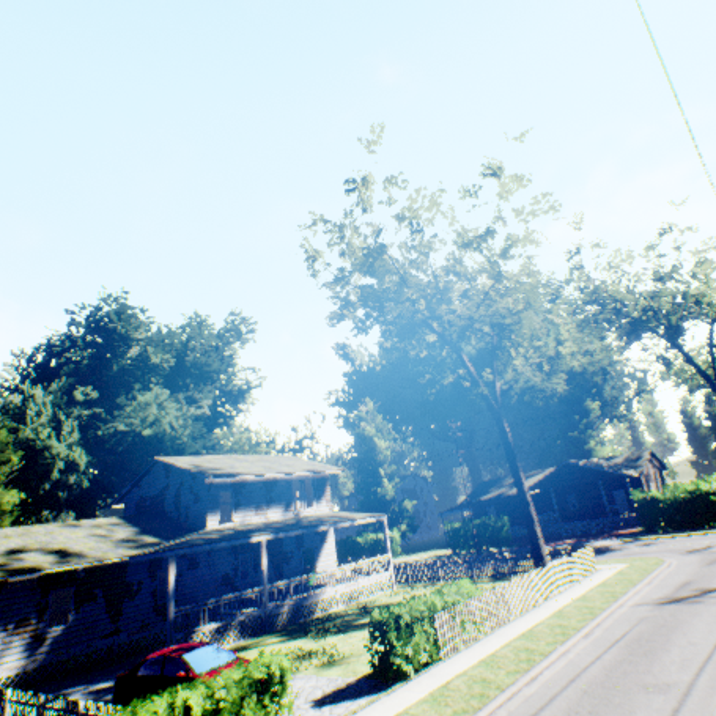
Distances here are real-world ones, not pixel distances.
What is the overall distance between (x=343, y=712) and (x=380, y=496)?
162 feet

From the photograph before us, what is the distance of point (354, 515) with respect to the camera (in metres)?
35.3

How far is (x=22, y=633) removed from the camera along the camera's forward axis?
24.1m

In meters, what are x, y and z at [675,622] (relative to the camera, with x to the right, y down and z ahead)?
(9.96, 8.14, 16.06)

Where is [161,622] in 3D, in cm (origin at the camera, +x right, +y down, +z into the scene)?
(-987, 1327, 2827)

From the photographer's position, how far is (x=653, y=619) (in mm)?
16851

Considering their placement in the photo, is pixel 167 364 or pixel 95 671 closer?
pixel 95 671

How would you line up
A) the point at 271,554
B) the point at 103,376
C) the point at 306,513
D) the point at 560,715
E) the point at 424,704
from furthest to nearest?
the point at 103,376
the point at 306,513
the point at 271,554
the point at 424,704
the point at 560,715

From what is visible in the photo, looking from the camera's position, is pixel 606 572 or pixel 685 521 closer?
pixel 606 572

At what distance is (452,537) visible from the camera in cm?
5167

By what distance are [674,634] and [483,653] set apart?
5511mm

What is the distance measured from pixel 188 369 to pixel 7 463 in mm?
18672

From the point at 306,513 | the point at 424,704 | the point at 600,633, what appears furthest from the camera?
the point at 306,513

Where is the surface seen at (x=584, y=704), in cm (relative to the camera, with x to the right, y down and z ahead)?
(499, 745, 1158)

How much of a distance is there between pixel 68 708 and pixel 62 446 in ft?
105

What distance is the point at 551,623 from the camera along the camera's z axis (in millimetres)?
18180

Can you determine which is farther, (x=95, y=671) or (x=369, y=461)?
(x=369, y=461)

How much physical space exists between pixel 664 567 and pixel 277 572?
2220cm

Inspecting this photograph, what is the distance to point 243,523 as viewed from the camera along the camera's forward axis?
33.2 metres

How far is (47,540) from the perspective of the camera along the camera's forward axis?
2764 centimetres

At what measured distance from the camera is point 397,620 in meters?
15.8

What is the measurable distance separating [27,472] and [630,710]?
4490 centimetres

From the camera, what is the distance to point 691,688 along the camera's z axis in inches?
443
